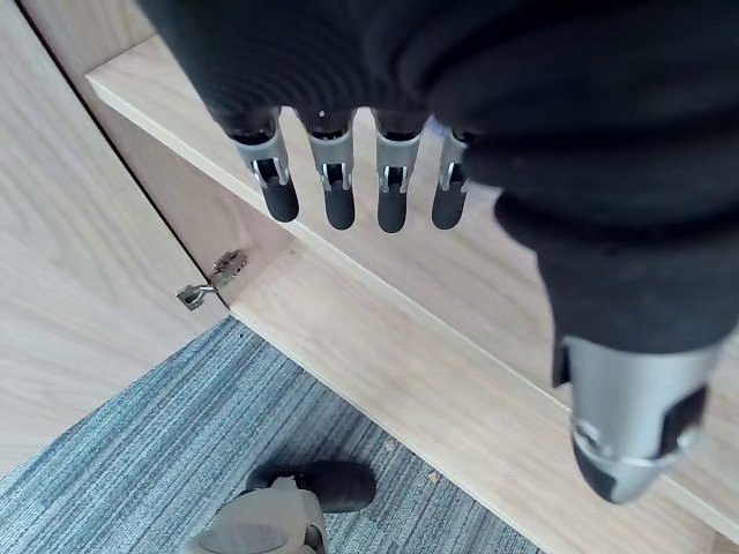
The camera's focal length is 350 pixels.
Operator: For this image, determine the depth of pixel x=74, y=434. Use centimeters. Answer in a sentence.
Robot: From where the picture was taken, pixel x=74, y=434 is about 52.3 cm away.
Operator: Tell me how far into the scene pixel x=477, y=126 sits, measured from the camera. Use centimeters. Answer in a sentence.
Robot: Relative to the camera, pixel x=477, y=126 sits at a depth of 5.2 cm.
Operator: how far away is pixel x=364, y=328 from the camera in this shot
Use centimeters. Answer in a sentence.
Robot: The range from the camera to pixel x=364, y=328 is 57.7 cm.
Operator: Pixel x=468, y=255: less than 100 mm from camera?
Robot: no
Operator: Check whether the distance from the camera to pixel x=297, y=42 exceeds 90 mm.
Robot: no
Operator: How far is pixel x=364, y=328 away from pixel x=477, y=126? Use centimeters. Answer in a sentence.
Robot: The distance from pixel x=364, y=328 to pixel x=477, y=126 is 53.4 cm.
